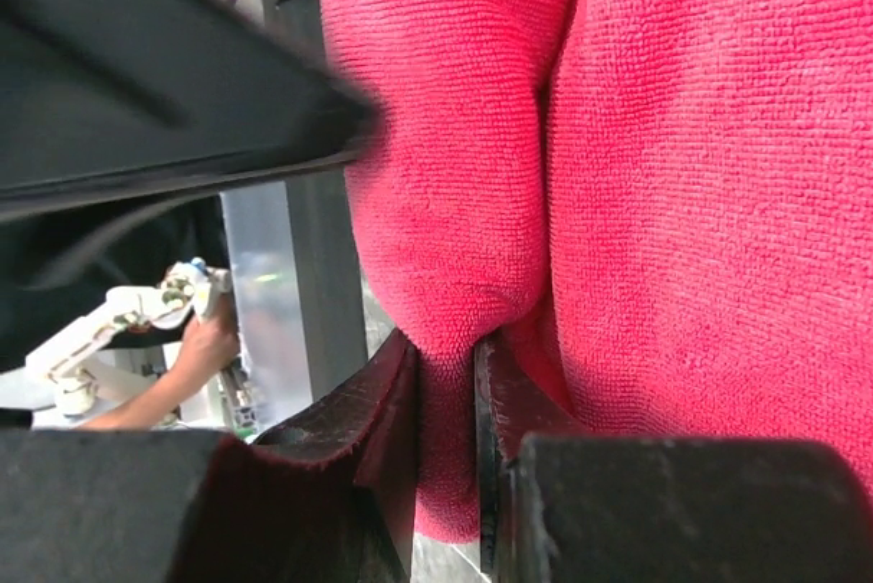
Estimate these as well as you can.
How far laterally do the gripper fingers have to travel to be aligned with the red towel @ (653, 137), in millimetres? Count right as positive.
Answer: 39
